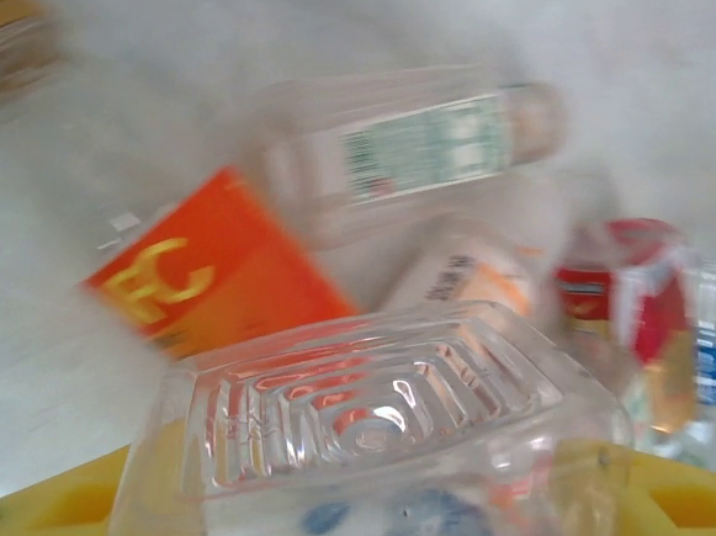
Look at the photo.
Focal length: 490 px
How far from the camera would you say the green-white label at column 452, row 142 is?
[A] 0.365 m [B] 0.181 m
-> B
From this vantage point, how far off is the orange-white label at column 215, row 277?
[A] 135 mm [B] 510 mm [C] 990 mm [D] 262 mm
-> A
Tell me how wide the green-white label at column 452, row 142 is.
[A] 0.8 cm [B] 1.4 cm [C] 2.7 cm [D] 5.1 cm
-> C
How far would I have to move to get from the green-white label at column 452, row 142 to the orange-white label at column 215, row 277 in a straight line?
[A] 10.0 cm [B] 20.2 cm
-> A
